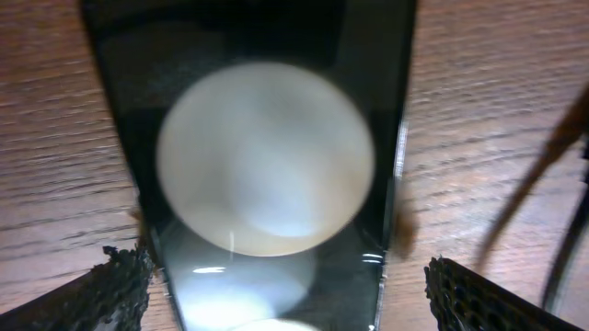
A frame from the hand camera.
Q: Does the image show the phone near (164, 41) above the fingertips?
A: Yes
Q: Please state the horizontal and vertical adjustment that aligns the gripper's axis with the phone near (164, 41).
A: Left 3 centimeters; up 7 centimeters
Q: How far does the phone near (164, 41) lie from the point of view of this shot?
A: 7 centimeters
